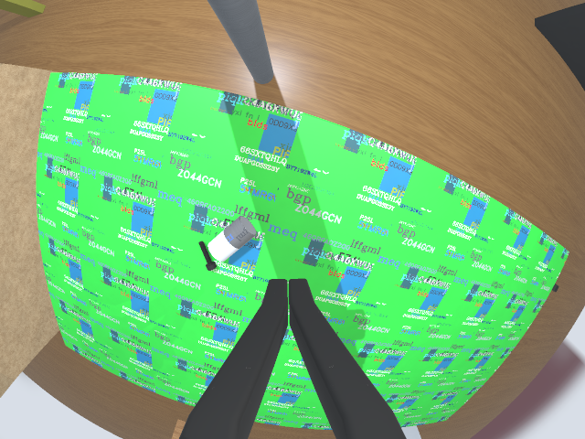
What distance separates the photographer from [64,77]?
0.830 ft

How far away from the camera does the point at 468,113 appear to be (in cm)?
97.3

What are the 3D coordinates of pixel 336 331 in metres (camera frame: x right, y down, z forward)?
(0.077, 0.194, 0.397)

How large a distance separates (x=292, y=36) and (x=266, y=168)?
36.48 inches

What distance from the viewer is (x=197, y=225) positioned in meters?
0.34

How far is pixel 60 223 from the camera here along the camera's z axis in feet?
1.09

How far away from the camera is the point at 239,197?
32.6 centimetres

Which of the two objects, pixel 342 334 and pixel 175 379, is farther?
pixel 175 379

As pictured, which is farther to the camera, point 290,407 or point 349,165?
point 290,407

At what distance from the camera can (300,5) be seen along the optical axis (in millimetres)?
831

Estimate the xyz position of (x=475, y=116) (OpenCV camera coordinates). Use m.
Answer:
(0.956, -0.536, 0.975)

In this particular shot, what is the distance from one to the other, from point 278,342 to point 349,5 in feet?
4.25

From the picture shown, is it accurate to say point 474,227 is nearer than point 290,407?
Yes

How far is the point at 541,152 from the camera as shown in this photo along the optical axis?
1012mm

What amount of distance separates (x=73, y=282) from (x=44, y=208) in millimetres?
165

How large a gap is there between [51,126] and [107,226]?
0.752 ft

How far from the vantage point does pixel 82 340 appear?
42.7cm
